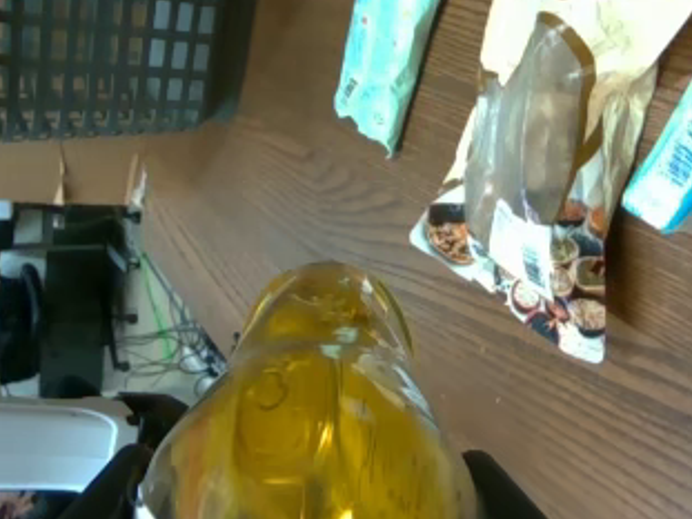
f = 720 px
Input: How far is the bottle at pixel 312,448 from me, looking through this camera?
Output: 7.7cm
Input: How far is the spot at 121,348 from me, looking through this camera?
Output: 418.0cm
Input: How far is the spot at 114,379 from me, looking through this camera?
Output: 421.9cm
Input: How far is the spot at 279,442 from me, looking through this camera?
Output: 7.8cm
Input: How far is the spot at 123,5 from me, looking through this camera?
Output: 62.7cm
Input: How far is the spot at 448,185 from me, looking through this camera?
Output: 45.0cm
